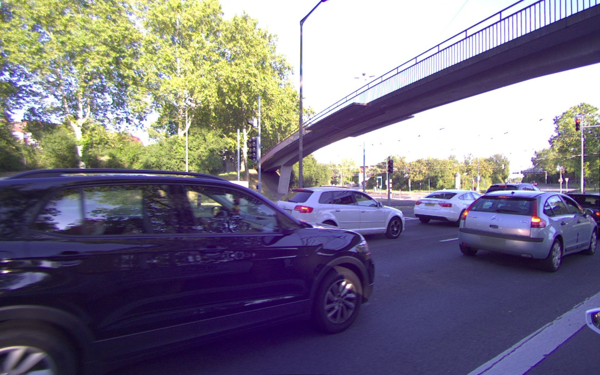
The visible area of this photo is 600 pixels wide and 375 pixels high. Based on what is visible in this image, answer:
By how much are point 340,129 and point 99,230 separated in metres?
24.7

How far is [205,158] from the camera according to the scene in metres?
37.9

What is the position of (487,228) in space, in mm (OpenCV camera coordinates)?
(3750, 754, 6234)

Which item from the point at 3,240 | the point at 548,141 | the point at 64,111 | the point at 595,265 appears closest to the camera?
the point at 3,240

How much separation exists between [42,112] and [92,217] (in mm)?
43801

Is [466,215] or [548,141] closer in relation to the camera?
[466,215]

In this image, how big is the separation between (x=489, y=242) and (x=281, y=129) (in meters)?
50.7

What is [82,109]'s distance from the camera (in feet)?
124

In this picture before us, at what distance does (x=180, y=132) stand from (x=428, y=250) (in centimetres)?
3722

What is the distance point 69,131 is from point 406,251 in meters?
41.9

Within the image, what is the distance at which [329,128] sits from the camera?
27.5 meters

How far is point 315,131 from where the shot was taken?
94.2 ft

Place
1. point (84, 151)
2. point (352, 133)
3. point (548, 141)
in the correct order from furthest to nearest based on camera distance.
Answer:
point (548, 141) > point (84, 151) > point (352, 133)

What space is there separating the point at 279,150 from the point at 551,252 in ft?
114

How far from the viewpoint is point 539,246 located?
5635mm

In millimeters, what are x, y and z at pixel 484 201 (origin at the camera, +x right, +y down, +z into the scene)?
(3864, 241, 6517)

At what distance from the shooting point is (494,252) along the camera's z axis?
6104 mm

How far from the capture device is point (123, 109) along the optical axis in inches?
1611

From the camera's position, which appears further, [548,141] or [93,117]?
[548,141]

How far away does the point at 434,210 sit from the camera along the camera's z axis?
11.7 metres

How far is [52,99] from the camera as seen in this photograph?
34.3m

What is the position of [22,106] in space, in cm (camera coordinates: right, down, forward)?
(-3024, -868, 3321)

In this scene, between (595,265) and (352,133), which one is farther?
(352,133)
